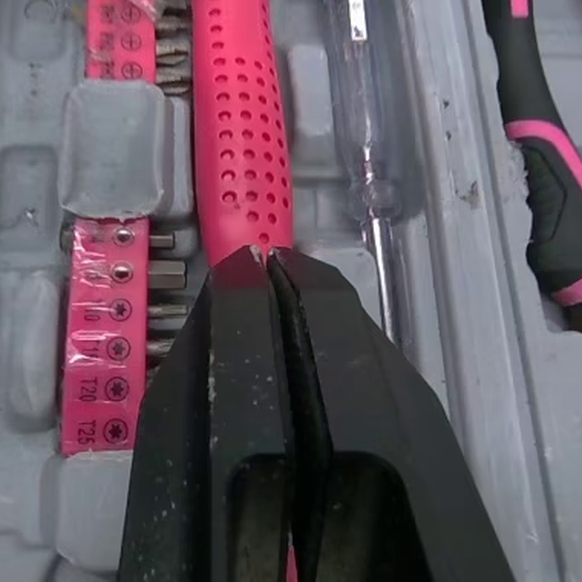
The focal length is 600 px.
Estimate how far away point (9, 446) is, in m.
0.117
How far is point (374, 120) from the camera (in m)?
0.142
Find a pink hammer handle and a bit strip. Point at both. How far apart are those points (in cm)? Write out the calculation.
Pink hammer handle: at (242, 107), depth ≈ 13.4 cm
Bit strip: at (114, 31), depth ≈ 14.3 cm
Gap in the image plane ≈ 3.7 cm
Depth gap = 14.3 - 13.4 = 0.9 cm
Total distance = sqrt(gap in the image plane^2 + depth gap^2) = sqrt(3.7^2 + 0.9^2) = 3.8 cm
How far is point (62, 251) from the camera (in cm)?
13.2
